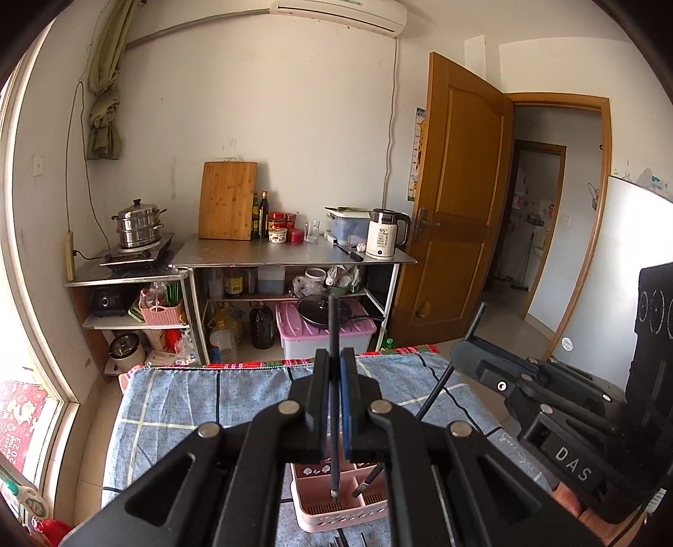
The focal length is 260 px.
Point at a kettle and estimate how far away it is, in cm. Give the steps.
Pixel: (382, 238)
Edges: (385, 259), (391, 210)
Apparent size = sqrt((391 - 385)**2 + (259 - 210)**2) = 49 px
Real size ~ 24.2 cm
Distance from the camera = focal length * real size / apparent size = 260 * 24.2 / 49 = 128.4 cm
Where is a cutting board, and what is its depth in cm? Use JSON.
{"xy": [227, 185], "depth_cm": 125.5}
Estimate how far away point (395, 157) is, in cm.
150.5
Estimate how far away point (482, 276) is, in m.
1.726
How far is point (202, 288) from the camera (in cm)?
124.2
